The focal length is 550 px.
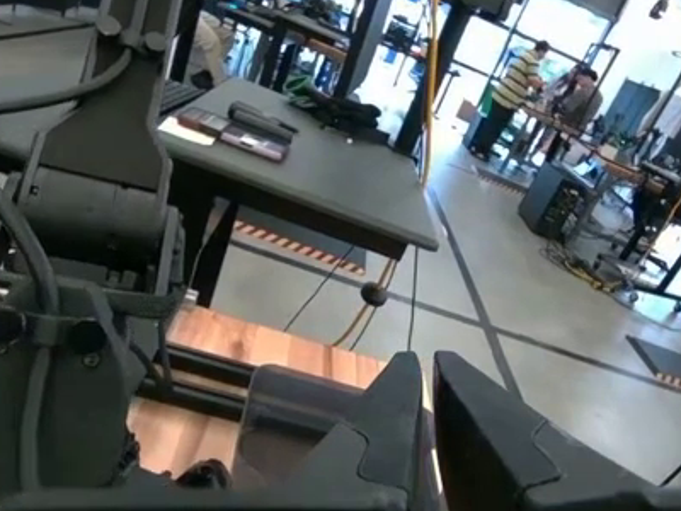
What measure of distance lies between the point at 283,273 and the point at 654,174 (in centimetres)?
326.6

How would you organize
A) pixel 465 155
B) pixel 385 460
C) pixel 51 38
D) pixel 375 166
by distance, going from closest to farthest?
pixel 385 460 → pixel 375 166 → pixel 51 38 → pixel 465 155

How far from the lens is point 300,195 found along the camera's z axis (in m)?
0.814

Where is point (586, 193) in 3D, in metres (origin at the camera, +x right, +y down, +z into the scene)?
(2.197, -0.553, 4.785)

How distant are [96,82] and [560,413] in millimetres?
2621

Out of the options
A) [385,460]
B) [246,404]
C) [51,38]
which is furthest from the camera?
[51,38]

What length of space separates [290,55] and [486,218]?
7.770 feet

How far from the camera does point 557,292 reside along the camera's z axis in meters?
3.889

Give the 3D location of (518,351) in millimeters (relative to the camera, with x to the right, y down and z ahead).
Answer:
(955, 516, 2870)

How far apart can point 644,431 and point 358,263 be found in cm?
169.4

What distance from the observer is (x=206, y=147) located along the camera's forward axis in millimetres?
828

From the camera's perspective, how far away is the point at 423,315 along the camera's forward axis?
2.854m

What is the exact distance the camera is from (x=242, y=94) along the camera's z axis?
46.55 inches

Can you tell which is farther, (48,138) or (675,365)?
(675,365)

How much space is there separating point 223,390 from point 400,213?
0.423 metres

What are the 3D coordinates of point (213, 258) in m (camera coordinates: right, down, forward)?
(-0.276, 0.007, 1.234)

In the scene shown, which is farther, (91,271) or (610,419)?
(610,419)

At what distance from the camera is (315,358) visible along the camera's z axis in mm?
719

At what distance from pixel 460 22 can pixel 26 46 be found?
4.180m

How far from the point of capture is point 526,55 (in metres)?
5.155

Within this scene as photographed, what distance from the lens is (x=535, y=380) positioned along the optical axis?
2.661m

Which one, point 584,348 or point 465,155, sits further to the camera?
point 465,155

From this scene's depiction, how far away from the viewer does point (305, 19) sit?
3.153 m
